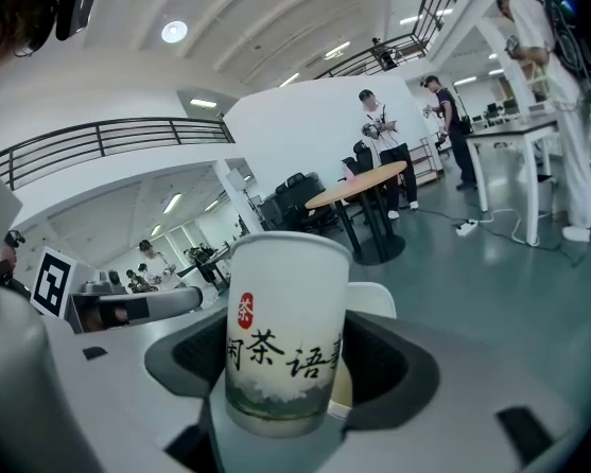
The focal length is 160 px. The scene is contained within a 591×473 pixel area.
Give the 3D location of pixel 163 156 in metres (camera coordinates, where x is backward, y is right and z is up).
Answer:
(-2.044, -2.205, 1.366)

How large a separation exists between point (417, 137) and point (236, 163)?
4180mm

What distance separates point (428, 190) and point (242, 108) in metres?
4.232

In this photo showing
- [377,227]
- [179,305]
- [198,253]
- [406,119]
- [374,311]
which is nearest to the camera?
[179,305]

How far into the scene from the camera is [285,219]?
9.043ft

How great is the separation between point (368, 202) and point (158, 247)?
7.900 m

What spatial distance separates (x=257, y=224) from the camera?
3504 mm

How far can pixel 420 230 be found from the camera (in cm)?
143.5

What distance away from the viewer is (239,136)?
348.2 cm

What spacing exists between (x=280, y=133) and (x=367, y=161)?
6.703 feet

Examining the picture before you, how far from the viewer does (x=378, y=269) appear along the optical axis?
4.296 feet

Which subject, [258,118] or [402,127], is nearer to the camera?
[402,127]

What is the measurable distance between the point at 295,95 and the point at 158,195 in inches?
156.01

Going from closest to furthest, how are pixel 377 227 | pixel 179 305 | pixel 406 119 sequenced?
pixel 179 305
pixel 377 227
pixel 406 119

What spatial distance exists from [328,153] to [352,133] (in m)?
0.603

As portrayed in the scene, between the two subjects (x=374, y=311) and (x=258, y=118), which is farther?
(x=258, y=118)

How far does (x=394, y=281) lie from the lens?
109.9 centimetres

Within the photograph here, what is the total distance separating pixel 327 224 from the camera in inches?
111.13

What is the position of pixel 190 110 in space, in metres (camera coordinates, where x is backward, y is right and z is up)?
(-3.860, -3.424, 4.209)

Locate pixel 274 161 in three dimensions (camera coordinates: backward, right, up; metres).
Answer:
(-3.436, -0.470, 1.711)

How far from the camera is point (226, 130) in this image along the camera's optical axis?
360.3cm

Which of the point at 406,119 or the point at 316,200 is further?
the point at 406,119

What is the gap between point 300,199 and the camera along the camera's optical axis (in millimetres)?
2766
